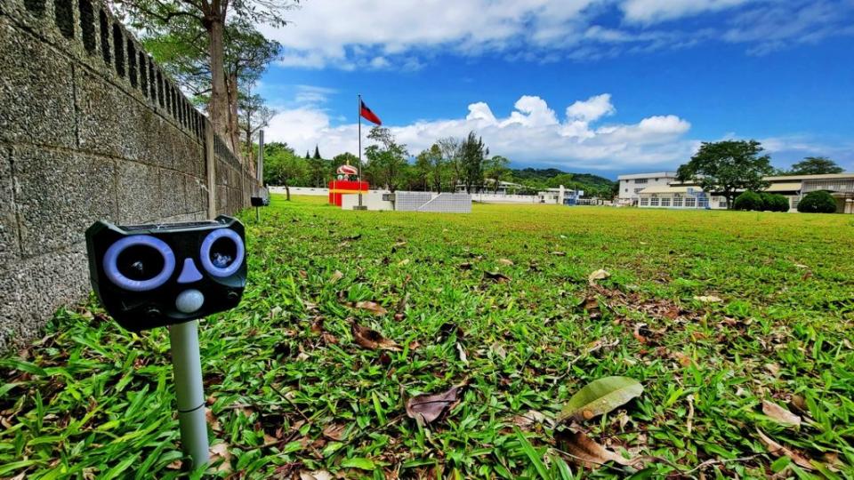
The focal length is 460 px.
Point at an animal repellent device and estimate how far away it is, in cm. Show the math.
Location: (172, 295)
Edges: (156, 224), (207, 460)
Span in pixels = sqrt((207 - 156)^2 + (460 - 224)^2) = 241 px
Physical span ≈ 25.1 cm
Distance = focal length * physical span / span in pixels = 460 * 25.1 / 241 = 47.9 cm
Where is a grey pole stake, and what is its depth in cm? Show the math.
Location: (189, 389)
Edges: (181, 324), (197, 468)
Span in pixels = sqrt((197 - 181)^2 + (468 - 324)^2) = 145 px
Physical span ≈ 15.5 cm
Distance = focal length * physical span / span in pixels = 460 * 15.5 / 145 = 49.2 cm
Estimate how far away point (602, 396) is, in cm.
56.1
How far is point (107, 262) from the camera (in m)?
0.47
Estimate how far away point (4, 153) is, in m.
0.54
